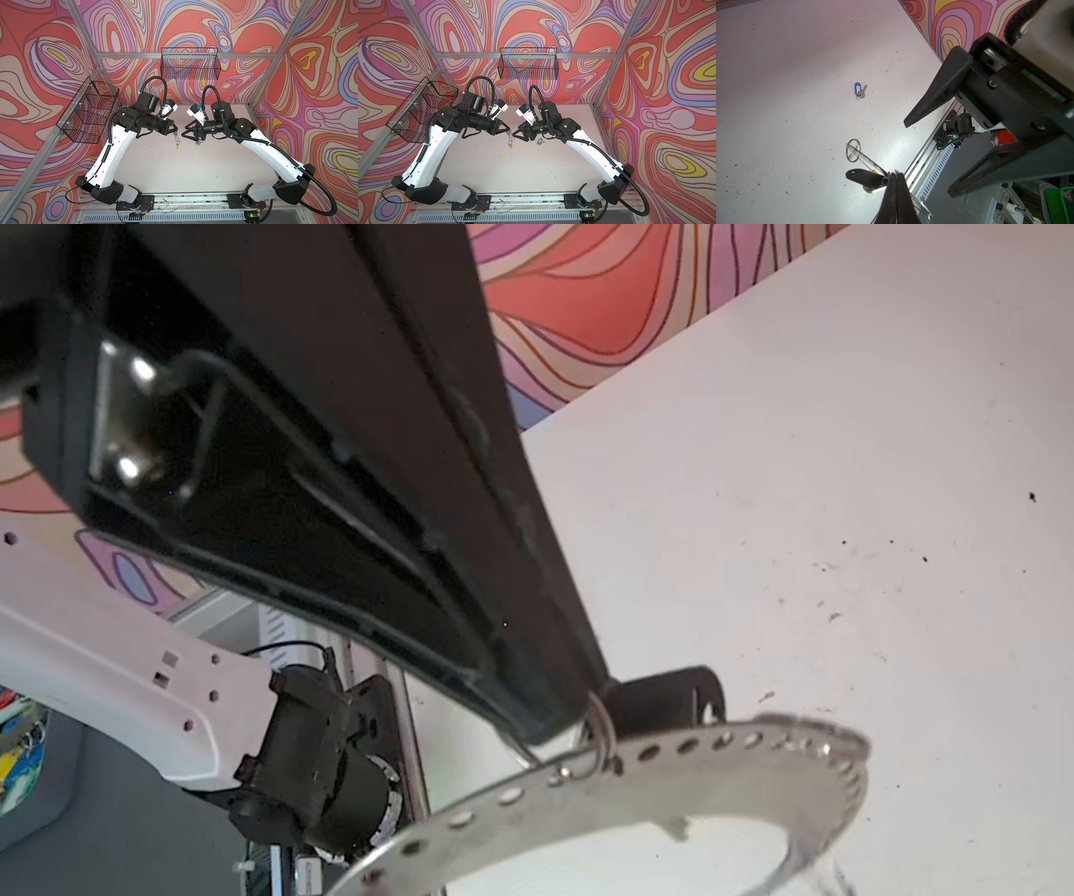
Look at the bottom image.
deeper object, the spot at (238, 291) vs the spot at (801, 385) = the spot at (801, 385)
how much farther the spot at (886, 604) is than the spot at (997, 728) = 62 mm
measured depth of the spot at (223, 268) = 81 mm
the spot at (134, 492) distance to camera = 113 mm
the spot at (134, 492)–the spot at (997, 728) distance = 434 mm
